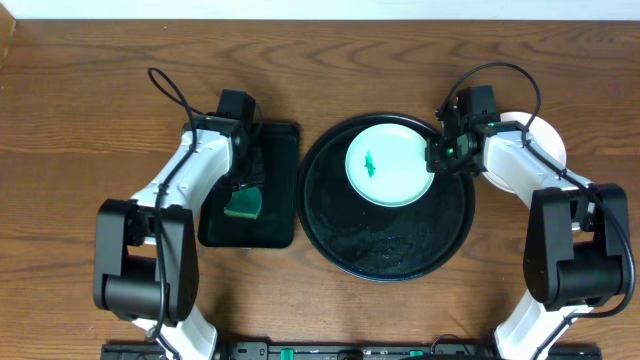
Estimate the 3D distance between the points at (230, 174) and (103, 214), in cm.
30.7
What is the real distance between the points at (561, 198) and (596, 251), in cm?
7.3
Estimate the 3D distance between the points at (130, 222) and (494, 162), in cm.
48.4
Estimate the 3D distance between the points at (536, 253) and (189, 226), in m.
0.377
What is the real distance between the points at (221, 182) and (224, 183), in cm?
0.6
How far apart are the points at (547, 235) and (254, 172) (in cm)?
49.6
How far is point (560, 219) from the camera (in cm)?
48.1
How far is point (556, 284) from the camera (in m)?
0.481
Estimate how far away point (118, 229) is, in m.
0.459
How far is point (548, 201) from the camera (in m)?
0.482
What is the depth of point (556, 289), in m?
0.483
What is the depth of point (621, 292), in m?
0.490
